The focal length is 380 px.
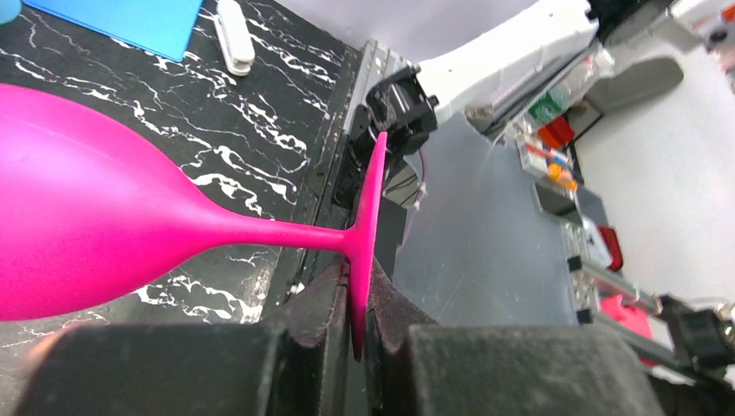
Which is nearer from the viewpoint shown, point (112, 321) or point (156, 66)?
point (112, 321)

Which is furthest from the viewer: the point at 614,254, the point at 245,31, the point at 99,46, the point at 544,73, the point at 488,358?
the point at 614,254

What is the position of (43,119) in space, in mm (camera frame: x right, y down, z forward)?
(-92, -27, 107)

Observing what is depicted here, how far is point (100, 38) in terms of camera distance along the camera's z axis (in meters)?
0.425

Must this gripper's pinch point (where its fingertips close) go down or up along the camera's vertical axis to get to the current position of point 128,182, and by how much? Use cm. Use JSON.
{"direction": "up", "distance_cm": 2.6}

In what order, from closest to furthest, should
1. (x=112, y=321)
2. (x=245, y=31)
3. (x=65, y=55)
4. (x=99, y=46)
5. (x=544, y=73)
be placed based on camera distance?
(x=112, y=321)
(x=65, y=55)
(x=99, y=46)
(x=245, y=31)
(x=544, y=73)

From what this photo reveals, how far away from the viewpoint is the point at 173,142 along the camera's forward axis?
0.415 meters

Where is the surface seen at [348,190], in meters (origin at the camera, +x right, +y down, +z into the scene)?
(-0.016, -0.029, 0.507)

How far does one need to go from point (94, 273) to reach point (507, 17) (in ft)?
2.347

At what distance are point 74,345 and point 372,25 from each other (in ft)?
2.442

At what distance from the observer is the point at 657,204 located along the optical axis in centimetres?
215.5

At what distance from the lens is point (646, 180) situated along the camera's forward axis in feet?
7.454

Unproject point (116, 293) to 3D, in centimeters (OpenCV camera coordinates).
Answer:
(-8.0, 2.7, 12.2)

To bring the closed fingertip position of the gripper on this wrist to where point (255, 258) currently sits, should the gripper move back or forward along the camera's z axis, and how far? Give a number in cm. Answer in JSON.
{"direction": "forward", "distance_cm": 25.5}

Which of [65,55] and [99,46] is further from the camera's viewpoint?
[99,46]

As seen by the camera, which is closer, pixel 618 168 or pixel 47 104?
pixel 47 104

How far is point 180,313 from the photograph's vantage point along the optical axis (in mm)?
343

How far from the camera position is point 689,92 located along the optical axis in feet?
7.414

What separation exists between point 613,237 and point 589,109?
1050 mm

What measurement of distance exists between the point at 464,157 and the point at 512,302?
0.272 metres

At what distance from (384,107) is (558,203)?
0.542 m

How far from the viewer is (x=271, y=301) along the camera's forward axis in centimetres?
39.6

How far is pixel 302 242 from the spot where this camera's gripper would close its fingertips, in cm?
3.1

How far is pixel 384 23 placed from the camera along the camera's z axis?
680 millimetres

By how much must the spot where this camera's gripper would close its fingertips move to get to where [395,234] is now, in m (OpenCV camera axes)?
(0.051, 0.014, 0.373)

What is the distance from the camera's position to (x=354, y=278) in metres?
0.109

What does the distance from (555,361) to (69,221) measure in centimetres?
12.2
